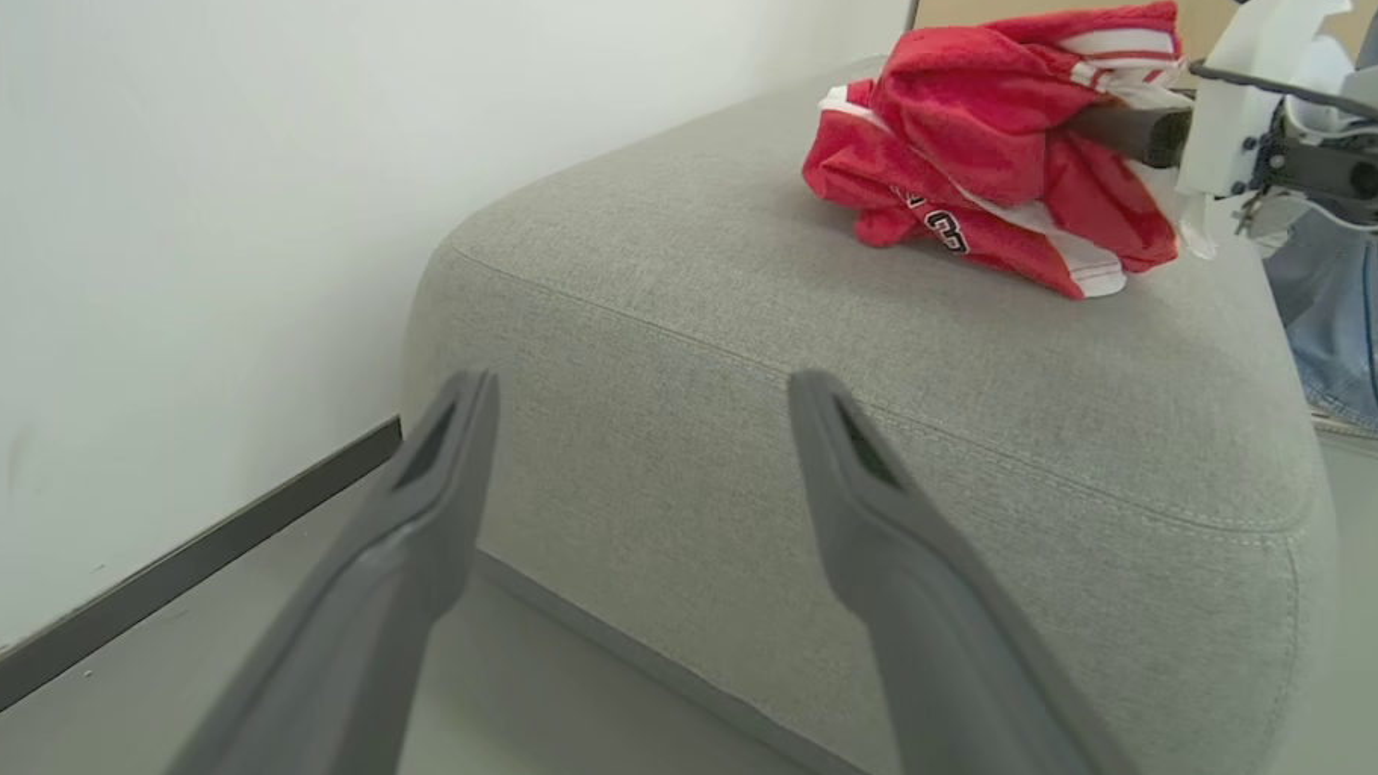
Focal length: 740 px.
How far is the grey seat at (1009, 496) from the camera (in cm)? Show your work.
True size ≈ 52.7 cm
Edges: (465, 222), (1321, 654)
Size in pixels = √((1321 - 465)² + (654 - 222)²) = 959 px
Depth = focal length · true size / size in pixels = 740 · 52.7 / 959 = 40.7 cm
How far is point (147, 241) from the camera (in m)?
0.527
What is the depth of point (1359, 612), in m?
0.682
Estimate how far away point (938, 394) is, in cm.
37.1
